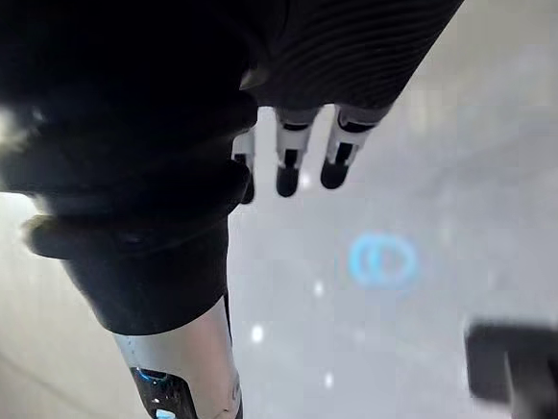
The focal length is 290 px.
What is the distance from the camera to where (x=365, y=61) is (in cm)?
6.7

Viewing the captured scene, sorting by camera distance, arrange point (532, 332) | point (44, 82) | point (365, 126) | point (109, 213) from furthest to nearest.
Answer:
point (532, 332) → point (365, 126) → point (109, 213) → point (44, 82)

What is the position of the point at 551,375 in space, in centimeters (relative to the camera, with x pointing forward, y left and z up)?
(16.2, -15.3, -9.3)

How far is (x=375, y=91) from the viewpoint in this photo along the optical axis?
8.2 cm

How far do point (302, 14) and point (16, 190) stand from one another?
5.3 centimetres

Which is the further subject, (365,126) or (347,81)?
(365,126)

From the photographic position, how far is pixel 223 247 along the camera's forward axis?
7.0 centimetres

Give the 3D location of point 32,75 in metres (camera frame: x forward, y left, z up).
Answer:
(0.029, 0.025, 0.014)

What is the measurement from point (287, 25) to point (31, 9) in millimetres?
34

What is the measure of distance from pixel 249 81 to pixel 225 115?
1.5 cm

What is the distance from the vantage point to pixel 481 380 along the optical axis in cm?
18.2

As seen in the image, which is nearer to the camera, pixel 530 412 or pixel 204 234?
pixel 204 234

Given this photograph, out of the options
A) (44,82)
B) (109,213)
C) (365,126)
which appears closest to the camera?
(44,82)

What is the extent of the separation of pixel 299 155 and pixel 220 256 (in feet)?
0.371

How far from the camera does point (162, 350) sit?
0.218ft

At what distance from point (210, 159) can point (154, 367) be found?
5.1 centimetres

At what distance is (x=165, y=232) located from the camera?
55mm

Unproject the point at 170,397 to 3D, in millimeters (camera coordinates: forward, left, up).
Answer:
(70, 27, -47)

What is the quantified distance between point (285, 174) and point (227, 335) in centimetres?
12.5

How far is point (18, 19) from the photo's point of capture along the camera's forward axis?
0.027 meters

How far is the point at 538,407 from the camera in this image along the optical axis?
0.160m

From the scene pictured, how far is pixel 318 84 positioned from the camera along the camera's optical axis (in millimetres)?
74

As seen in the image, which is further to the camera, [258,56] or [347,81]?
[347,81]
